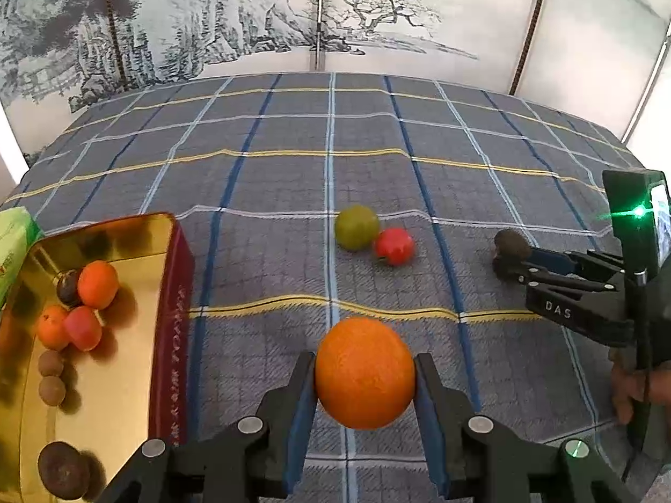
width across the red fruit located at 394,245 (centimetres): 3
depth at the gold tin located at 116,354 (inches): 8
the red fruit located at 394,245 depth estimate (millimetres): 257
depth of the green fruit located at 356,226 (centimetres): 26
